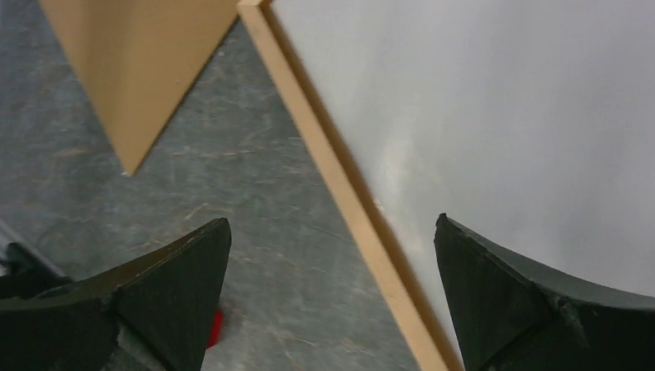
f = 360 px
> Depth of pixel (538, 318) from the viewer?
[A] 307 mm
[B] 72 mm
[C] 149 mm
B
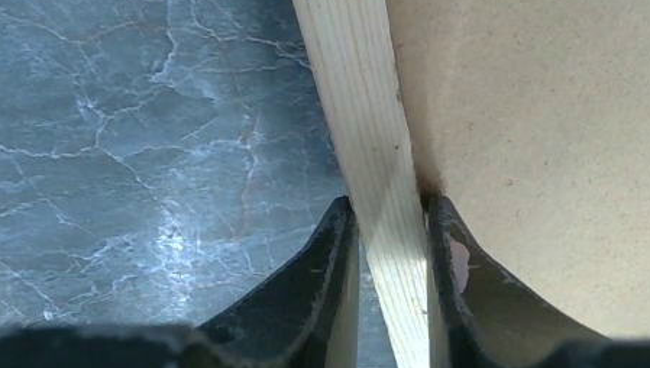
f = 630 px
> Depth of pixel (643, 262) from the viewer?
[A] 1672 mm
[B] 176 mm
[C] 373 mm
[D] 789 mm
B
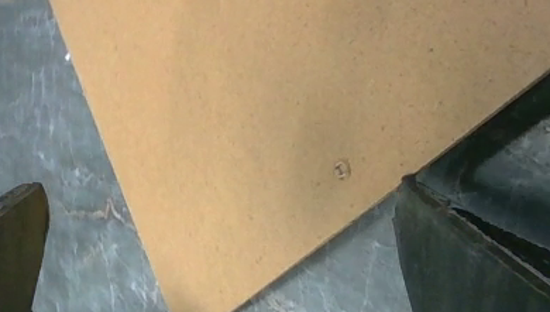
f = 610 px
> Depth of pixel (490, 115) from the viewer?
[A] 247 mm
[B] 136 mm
B
